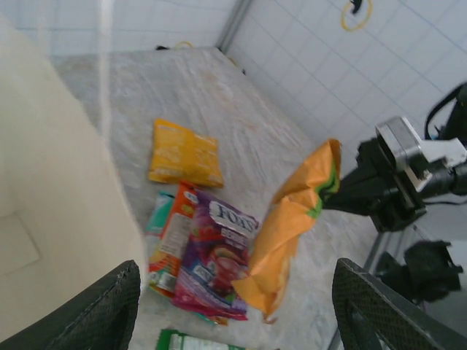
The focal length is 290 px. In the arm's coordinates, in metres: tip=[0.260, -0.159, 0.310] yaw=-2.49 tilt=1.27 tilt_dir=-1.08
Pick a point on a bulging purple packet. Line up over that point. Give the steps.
Bulging purple packet: pixel (214, 262)
Where the gripper would land: below the image
Gap right in the image ≈ 0.087 m
Gap up in the image ≈ 0.124 m
Image right, in the arm's axes = (cos(yaw), sin(yaw)) = (cos(-2.49), sin(-2.49)) = (-0.795, -0.606)
Image up, in the arm's axes = (-sin(yaw), cos(yaw)) = (0.606, -0.795)
Move = gap right · image right + gap up · image up = 0.087 · (-0.795, -0.606) + 0.124 · (0.606, -0.795) = (0.006, -0.151) m
New position = tip + move = (0.260, -0.159) + (0.006, -0.151) = (0.266, -0.310) m
Length of the move = √(0.006² + (-0.151)²) = 0.151 m
Lined up before moving (within 0.02 m)? 0.151 ≥ 0.02, so no
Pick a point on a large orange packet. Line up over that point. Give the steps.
Large orange packet: pixel (295, 208)
Where the gripper would land: below the image
Gap right in the image ≈ 0.100 m
Gap up in the image ≈ 0.113 m
Image right, in the arm's axes = (cos(yaw), sin(yaw)) = (cos(-2.49), sin(-2.49)) = (-0.795, -0.606)
Image up, in the arm's axes = (-sin(yaw), cos(yaw)) = (0.606, -0.795)
Move = gap right · image right + gap up · image up = 0.100 · (-0.795, -0.606) + 0.113 · (0.606, -0.795) = (-0.011, -0.150) m
New position = tip + move = (0.260, -0.159) + (-0.011, -0.150) = (0.249, -0.309) m
Length of the move = √((-0.011)² + (-0.150)²) = 0.150 m
Lined up before moving (within 0.02 m)? 0.150 ≥ 0.02, so no
